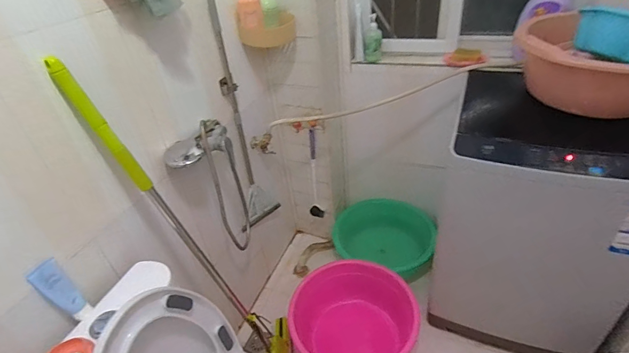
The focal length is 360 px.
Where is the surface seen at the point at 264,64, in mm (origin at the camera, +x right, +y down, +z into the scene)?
(-203, -458, 1454)

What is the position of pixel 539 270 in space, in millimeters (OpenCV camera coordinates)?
(701, 294, 1115)

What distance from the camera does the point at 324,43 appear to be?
1.522m

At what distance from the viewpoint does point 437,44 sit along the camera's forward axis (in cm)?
146.4

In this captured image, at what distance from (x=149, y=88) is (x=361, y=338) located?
1297 millimetres

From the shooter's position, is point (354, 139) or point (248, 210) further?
point (354, 139)

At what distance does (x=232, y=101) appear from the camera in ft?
4.104

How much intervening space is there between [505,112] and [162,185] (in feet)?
3.395

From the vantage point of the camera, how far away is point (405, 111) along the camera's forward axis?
156.3 centimetres

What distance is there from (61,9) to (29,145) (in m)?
0.278

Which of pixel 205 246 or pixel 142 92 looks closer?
pixel 142 92

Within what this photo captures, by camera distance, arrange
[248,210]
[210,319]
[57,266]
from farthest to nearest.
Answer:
[248,210] > [210,319] > [57,266]

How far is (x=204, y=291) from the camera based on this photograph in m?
1.277

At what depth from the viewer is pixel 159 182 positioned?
1.003 meters

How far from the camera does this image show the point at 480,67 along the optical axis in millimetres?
1287

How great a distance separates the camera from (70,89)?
726 mm

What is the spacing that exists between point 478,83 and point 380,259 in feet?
3.037

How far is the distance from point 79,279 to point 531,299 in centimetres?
130.8

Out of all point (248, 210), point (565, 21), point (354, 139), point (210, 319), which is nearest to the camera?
point (210, 319)

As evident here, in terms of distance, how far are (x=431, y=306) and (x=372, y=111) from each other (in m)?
0.872

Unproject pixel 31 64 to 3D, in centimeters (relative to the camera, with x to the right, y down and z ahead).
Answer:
(-53.5, -21.1, 67.4)

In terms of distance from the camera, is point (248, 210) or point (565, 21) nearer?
point (565, 21)

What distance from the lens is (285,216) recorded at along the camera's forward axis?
6.133ft
